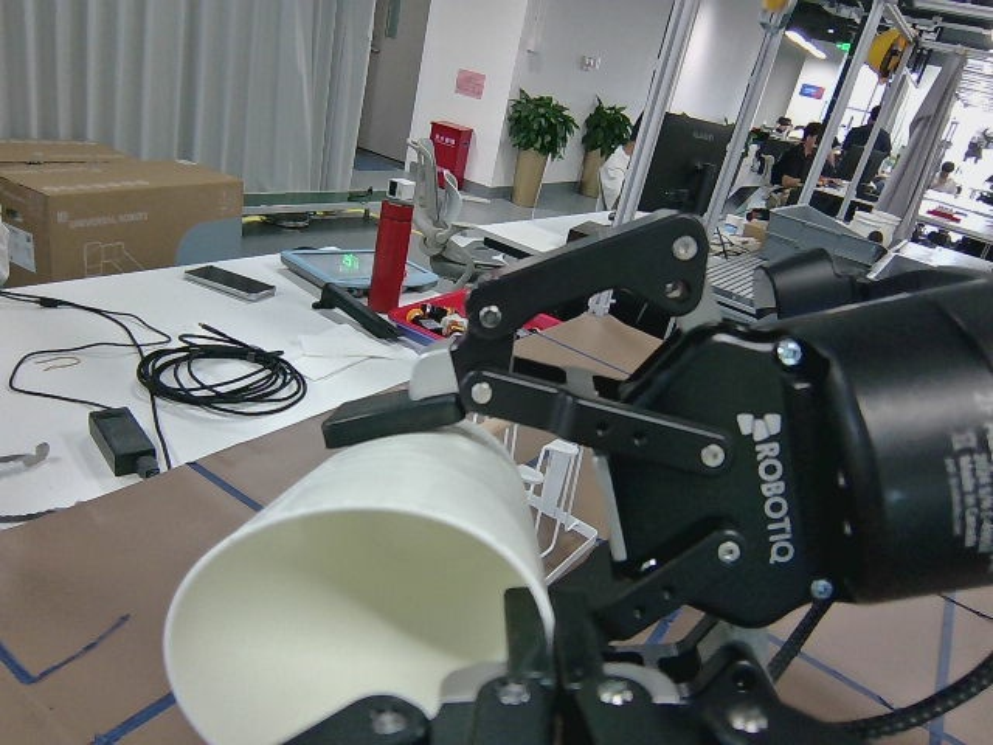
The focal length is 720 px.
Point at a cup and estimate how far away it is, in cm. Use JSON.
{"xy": [360, 589], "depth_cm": 20.6}
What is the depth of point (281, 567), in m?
0.185
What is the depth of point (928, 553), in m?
0.155
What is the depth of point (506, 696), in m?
0.112
